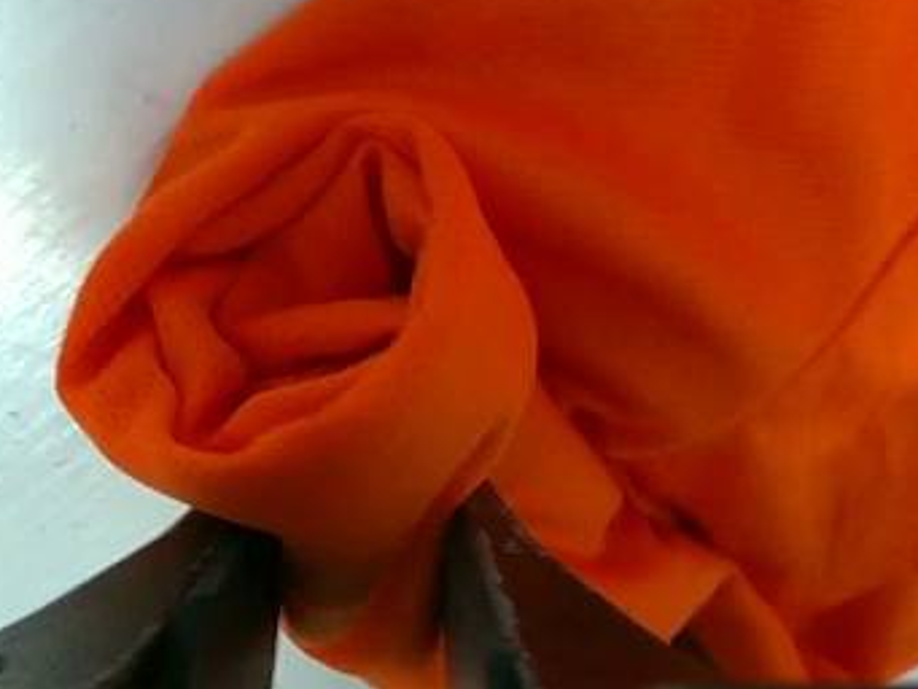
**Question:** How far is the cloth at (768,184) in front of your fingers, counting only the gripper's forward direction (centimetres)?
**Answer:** approximately 3.6 centimetres

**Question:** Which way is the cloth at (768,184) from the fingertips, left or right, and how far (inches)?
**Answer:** right by 2.3 inches

